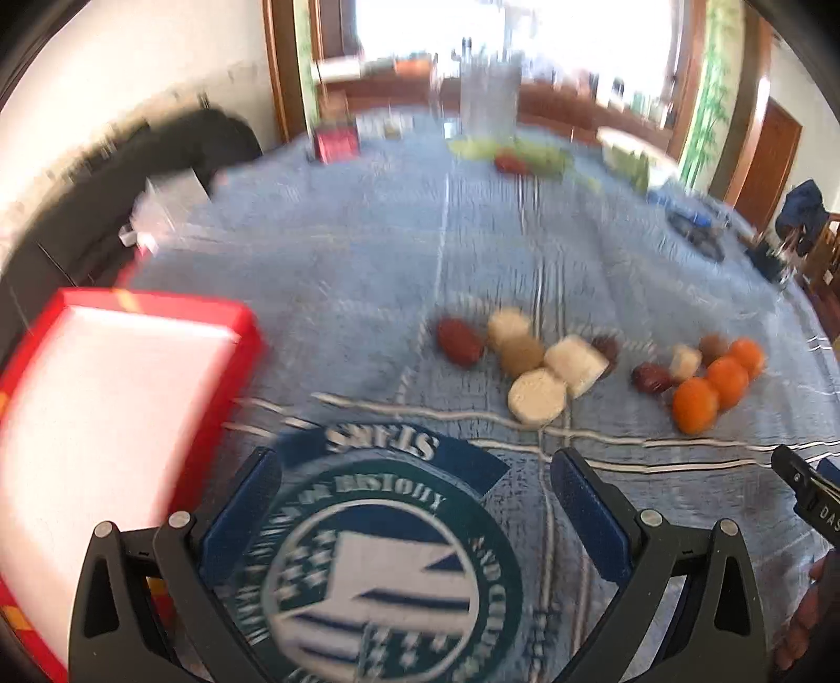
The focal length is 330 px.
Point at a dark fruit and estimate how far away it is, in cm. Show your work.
Pixel: (459, 342)
Endpoints: (438, 321), (478, 361)
Size in pixels = sqrt((478 - 438)**2 + (361 - 321)**2) = 57 px
True size ~ 2.8 cm
Distance = focal length * true size / size in pixels = 330 * 2.8 / 57 = 16.2 cm
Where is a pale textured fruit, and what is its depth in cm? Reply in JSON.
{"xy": [538, 394], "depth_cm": 13.7}
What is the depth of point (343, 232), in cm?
23.6
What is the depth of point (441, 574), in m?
0.10
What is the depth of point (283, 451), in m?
0.13
